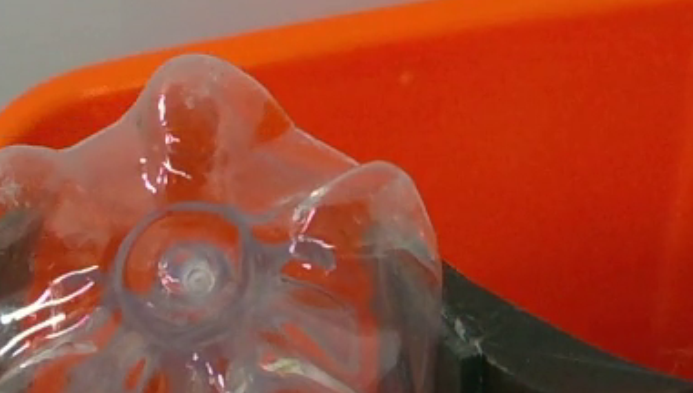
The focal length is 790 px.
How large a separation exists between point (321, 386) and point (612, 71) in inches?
7.65

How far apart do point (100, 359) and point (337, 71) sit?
0.176 m

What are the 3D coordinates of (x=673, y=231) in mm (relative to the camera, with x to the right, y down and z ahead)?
(117, 12, 305)

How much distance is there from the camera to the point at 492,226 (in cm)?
30.4

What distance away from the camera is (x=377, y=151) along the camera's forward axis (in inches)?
10.94

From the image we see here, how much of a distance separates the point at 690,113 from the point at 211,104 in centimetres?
20.6

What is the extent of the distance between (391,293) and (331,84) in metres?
0.165

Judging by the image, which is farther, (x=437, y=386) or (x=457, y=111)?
(x=457, y=111)

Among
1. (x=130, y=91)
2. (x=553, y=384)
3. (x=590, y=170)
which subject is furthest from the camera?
(x=590, y=170)

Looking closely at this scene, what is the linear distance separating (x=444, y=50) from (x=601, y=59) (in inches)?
1.88

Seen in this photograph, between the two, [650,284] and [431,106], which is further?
[650,284]

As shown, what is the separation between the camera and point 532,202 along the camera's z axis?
29.6 centimetres

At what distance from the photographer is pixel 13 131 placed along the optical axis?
0.256 metres

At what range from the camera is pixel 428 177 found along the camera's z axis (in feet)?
0.941

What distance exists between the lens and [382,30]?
25.2 centimetres

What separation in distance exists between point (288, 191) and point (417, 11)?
0.544ft

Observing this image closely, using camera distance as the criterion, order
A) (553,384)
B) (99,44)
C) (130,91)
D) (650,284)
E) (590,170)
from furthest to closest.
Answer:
(99,44) > (650,284) > (590,170) > (130,91) > (553,384)

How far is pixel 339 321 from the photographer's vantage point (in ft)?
0.319

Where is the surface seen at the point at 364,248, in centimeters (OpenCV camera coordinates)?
(0.2, 0.6, 10.2)

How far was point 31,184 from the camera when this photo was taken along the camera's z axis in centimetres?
9.9

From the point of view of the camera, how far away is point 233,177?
0.340 ft

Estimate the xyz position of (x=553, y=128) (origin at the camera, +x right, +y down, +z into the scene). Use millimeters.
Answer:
(67, -23, 272)

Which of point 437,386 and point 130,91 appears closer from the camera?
point 437,386
